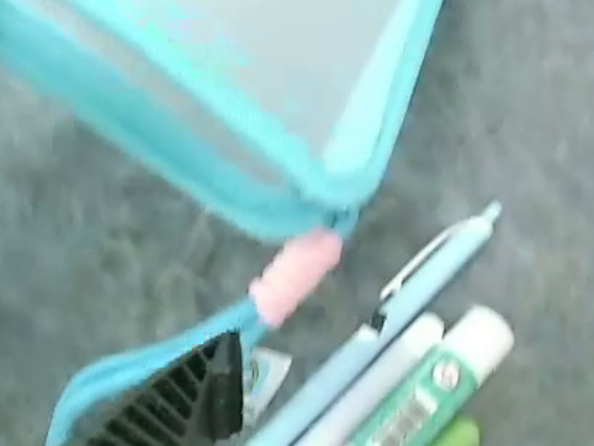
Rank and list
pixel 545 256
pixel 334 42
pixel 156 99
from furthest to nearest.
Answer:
pixel 545 256 > pixel 334 42 > pixel 156 99

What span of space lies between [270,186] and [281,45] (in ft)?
0.145

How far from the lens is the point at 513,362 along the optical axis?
0.799 ft

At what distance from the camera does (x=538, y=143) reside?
0.271 metres

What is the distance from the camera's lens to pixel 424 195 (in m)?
0.257

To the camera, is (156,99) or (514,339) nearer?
(156,99)

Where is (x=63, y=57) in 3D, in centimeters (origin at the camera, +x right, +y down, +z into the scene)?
(-6.0, -4.2, 17.0)

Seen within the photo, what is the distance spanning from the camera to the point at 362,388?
22.5cm

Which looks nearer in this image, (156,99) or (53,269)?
(156,99)

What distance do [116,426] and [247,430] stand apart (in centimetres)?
13.2

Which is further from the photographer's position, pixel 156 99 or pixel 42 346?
pixel 42 346

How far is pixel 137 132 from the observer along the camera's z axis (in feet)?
0.559

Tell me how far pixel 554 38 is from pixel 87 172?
20.1cm

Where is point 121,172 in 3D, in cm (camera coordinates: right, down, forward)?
(-6.4, -1.9, 24.1)

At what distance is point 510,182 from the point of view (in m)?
0.264

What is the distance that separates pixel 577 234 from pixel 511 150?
4.2 centimetres

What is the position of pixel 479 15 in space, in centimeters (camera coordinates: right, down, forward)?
(7.8, -8.8, 28.3)

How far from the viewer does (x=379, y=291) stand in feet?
0.799

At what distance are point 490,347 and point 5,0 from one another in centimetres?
18.2

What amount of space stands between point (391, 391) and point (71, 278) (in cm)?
11.8

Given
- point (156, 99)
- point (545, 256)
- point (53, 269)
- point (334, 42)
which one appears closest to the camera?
point (156, 99)

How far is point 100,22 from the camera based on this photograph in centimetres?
15.1

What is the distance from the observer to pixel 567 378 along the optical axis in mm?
245
